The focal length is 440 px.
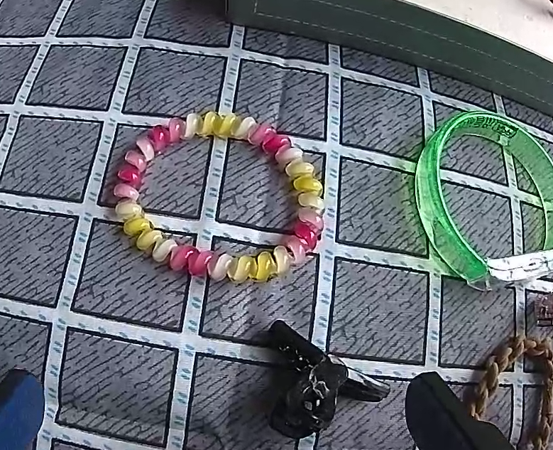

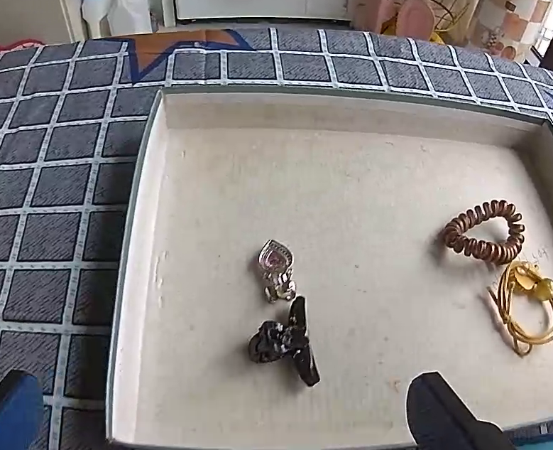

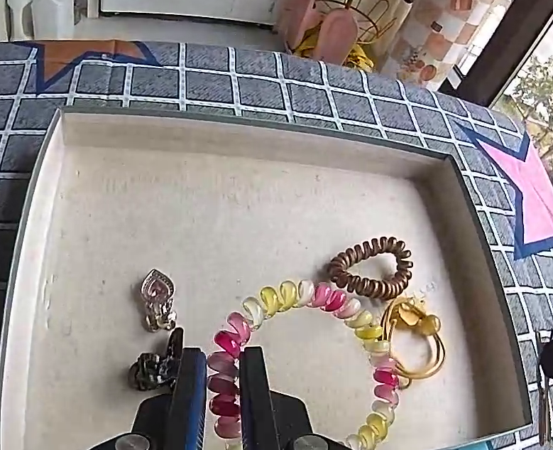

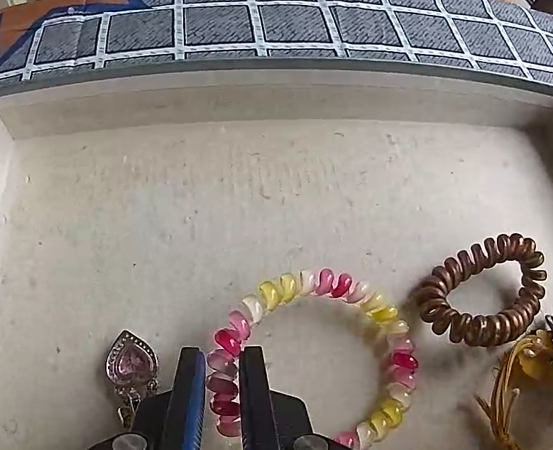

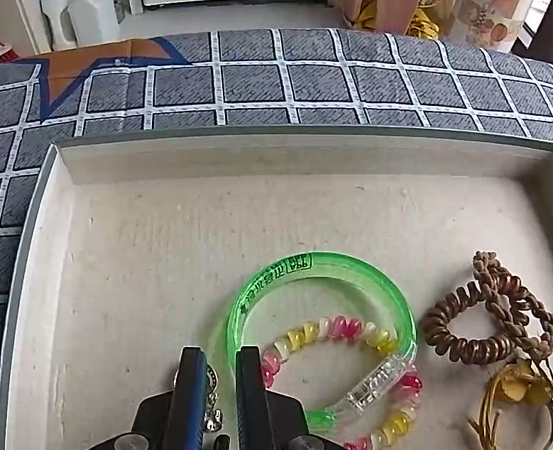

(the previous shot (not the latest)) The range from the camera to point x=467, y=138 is 20 cm.
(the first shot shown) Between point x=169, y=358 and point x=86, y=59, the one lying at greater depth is point x=86, y=59.
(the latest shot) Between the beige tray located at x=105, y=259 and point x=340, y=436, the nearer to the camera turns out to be point x=340, y=436.
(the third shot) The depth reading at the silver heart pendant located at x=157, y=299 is 22 cm.
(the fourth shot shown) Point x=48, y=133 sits 18 cm from the camera.
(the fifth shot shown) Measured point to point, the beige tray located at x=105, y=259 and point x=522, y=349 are 20 cm apart.
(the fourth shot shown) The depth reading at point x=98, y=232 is 16 cm.
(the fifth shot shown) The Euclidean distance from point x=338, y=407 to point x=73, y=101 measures 23 cm.
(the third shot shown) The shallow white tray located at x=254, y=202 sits 28 cm from the camera.
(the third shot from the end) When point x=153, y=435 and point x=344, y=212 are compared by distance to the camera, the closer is point x=153, y=435.
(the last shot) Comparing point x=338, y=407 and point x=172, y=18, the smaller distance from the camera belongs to point x=338, y=407.
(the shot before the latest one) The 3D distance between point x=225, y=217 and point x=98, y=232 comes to 5 cm.
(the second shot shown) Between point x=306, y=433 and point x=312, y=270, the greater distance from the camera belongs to point x=312, y=270.
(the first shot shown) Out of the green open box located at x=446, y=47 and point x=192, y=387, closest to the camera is point x=192, y=387.
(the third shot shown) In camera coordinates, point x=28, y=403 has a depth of 18 cm.
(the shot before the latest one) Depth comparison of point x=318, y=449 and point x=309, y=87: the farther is point x=309, y=87.
